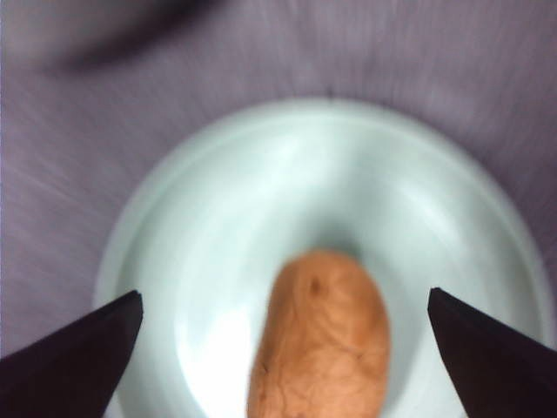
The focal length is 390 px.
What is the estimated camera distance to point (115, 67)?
224 millimetres

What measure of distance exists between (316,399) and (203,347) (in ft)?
0.25

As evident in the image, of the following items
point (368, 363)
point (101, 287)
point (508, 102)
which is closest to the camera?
point (368, 363)

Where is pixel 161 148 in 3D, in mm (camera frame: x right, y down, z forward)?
(-68, -32, 214)

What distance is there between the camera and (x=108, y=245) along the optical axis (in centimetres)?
21.4

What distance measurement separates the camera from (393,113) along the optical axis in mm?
195

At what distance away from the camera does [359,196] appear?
187 mm

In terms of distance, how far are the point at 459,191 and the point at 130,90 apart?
179 millimetres

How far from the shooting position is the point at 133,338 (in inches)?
4.01

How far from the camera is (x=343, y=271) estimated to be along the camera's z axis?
15.5cm

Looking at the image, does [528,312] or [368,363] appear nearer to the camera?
[368,363]

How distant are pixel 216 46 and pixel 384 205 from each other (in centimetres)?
12.4

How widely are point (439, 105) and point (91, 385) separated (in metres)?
0.18

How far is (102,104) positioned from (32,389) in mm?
189

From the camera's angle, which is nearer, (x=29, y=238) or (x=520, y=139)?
(x=520, y=139)

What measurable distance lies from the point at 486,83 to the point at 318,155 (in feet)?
0.28

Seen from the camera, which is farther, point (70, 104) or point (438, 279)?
point (70, 104)

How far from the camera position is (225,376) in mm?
190

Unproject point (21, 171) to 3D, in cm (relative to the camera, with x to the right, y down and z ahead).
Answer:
(-15.3, -2.1, 22.8)

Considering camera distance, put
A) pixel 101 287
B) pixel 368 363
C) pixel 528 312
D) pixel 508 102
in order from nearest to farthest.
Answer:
1. pixel 368 363
2. pixel 528 312
3. pixel 508 102
4. pixel 101 287

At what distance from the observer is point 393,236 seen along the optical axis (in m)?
0.18

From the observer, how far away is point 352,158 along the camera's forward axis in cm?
18.6

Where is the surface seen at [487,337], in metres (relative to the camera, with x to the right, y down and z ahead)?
(0.042, 0.027, 0.083)
